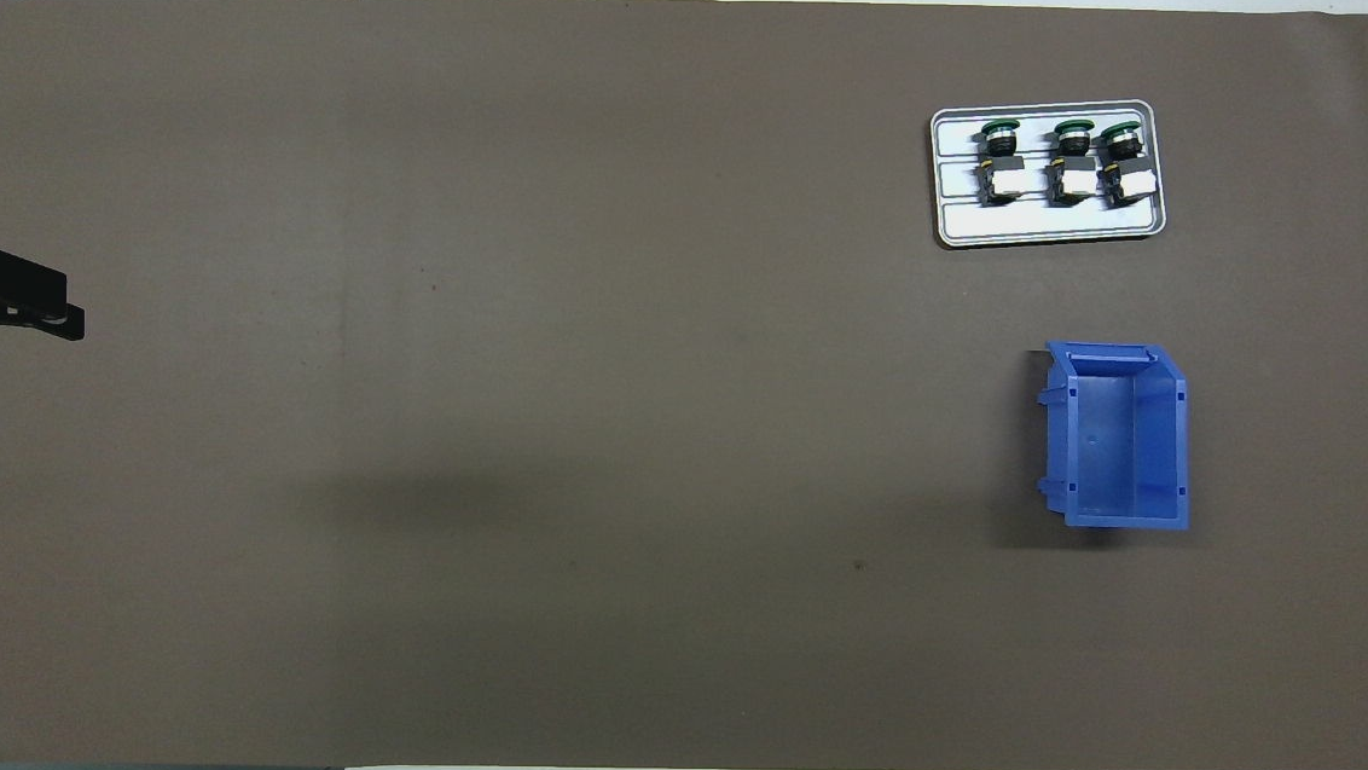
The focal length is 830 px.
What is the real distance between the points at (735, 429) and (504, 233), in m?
0.32
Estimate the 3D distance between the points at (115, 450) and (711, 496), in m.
0.61
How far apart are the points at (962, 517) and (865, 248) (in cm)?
29.5
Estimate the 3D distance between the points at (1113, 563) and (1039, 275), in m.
0.30
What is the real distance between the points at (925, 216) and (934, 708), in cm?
50.2
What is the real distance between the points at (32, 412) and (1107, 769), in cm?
114.1
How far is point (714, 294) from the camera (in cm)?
85.9
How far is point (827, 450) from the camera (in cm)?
84.7
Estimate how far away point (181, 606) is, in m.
0.82
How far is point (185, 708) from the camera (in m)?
0.81
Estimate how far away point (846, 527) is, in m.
0.84
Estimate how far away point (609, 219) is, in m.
0.87
